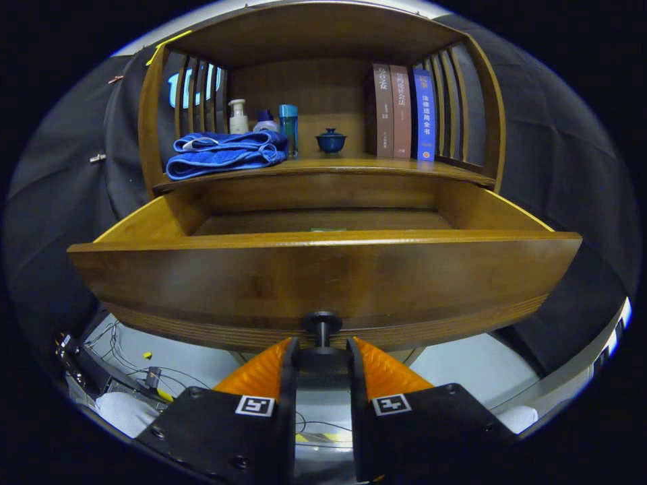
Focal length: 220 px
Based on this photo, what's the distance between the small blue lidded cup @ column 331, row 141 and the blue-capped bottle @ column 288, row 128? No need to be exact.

10 cm.

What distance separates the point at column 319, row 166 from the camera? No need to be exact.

27 cm.

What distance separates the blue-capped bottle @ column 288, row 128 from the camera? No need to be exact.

41 cm.

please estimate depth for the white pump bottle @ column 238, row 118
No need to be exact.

39 cm.

